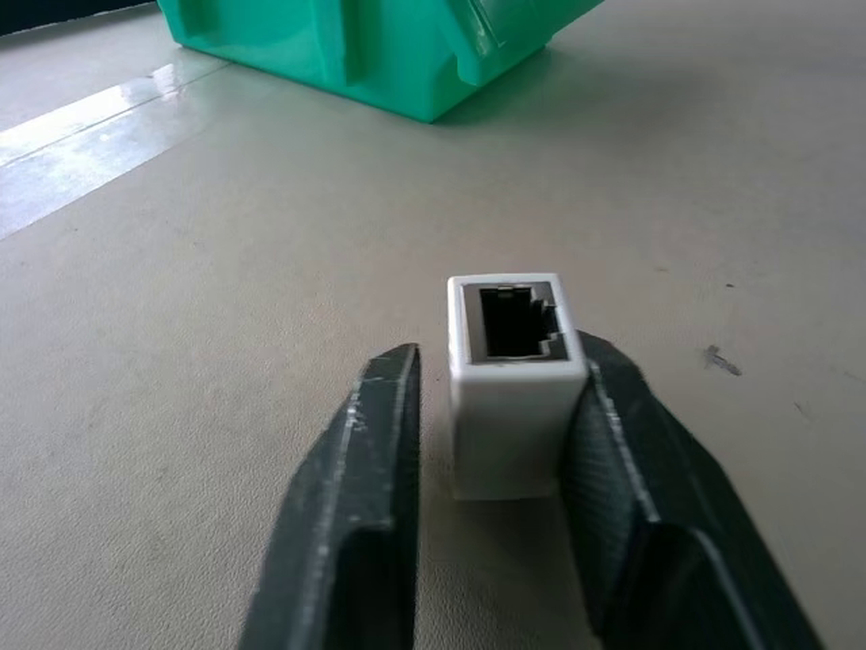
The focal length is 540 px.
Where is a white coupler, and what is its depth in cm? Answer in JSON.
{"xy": [513, 379], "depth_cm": 7.7}
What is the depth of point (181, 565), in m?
0.083
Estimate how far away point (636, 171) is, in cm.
16.7
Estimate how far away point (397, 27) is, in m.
0.163
